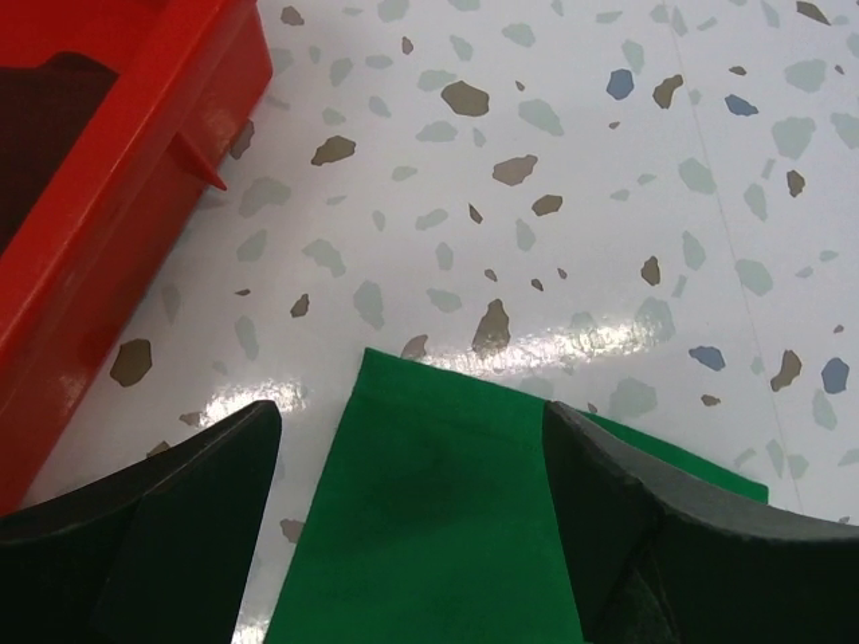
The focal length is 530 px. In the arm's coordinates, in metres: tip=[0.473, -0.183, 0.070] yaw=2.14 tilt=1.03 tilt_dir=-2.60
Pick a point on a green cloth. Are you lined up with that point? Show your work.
Green cloth: at (431, 546)
Where the gripper would land if it went straight down: (407, 416)
Offset right in the picture ≈ 0.010 m
Offset up in the picture ≈ -0.048 m
Picture right, in the arm's axes = (cos(yaw), sin(yaw)) = (cos(2.14), sin(2.14)) = (-0.539, 0.842)
Picture up, in the arm's axes = (-sin(yaw), cos(yaw)) = (-0.842, -0.539)
Move = offset right × picture right + offset up × picture up = 0.010 × (-0.539, 0.842) + (-0.048) × (-0.842, -0.539) = (0.035, 0.034) m
New position = tip + move = (0.473, -0.183) + (0.035, 0.034) = (0.508, -0.149) m
Length of the move = √(0.035² + 0.034²) = 0.049 m
Lined up (within 0.02 m)? 0.049 ≥ 0.02, so no
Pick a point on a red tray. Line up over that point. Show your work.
Red tray: at (78, 264)
Where the gripper would land if it went straight down: (407, 416)
Offset right in the picture ≈ -0.085 m
Offset up in the picture ≈ 0.036 m
Picture right, in the arm's axes = (cos(yaw), sin(yaw)) = (cos(2.14), sin(2.14)) = (-0.539, 0.842)
Picture up, in the arm's axes = (-sin(yaw), cos(yaw)) = (-0.842, -0.539)
Move = offset right × picture right + offset up × picture up = -0.085 × (-0.539, 0.842) + 0.036 × (-0.842, -0.539) = (0.016, -0.091) m
New position = tip + move = (0.473, -0.183) + (0.016, -0.091) = (0.489, -0.274) m
Length of the move = √(0.016² + (-0.091)²) = 0.092 m
Lined up already (within 0.02 m)? 0.092 ≥ 0.02, so no
